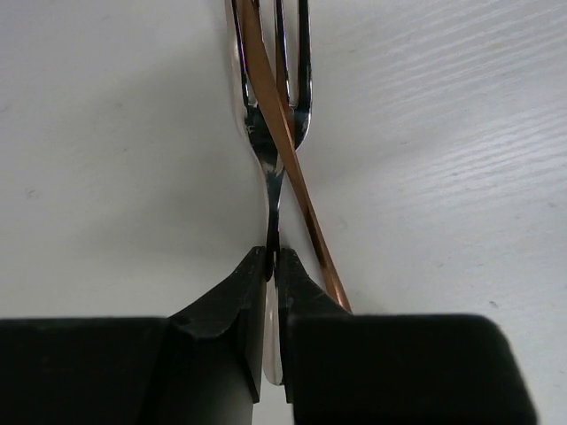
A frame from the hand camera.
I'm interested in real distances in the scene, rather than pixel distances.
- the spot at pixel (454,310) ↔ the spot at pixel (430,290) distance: 1.7 centimeters
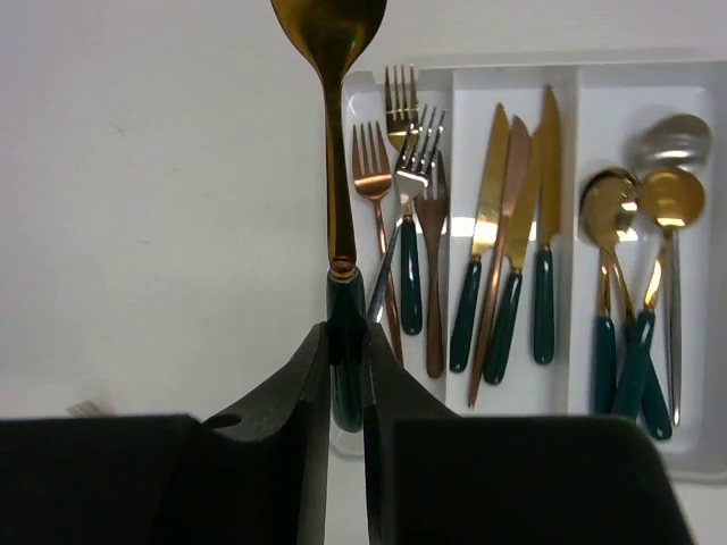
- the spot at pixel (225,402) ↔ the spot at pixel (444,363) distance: 17.7 centimeters
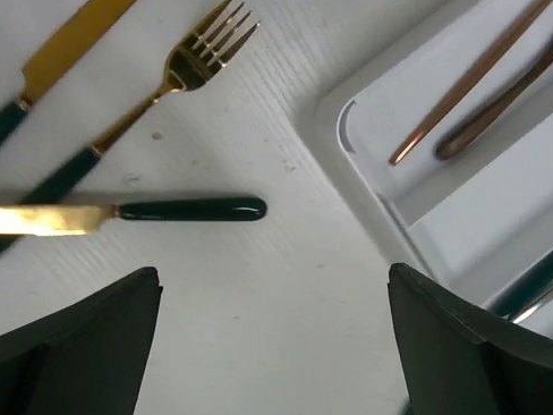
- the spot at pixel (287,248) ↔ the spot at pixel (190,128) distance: 9.3 centimeters
